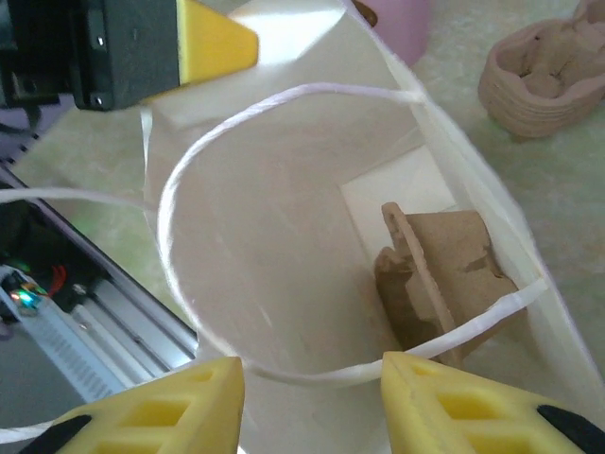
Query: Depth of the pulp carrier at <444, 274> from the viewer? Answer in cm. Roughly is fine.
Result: 19 cm.
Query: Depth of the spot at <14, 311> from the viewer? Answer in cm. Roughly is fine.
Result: 49 cm.
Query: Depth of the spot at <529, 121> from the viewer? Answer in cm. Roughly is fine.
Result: 37 cm.
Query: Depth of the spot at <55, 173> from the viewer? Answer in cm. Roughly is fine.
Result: 59 cm.
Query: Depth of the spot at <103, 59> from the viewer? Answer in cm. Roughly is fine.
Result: 16 cm.
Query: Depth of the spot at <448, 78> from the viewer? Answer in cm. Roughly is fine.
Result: 49 cm.
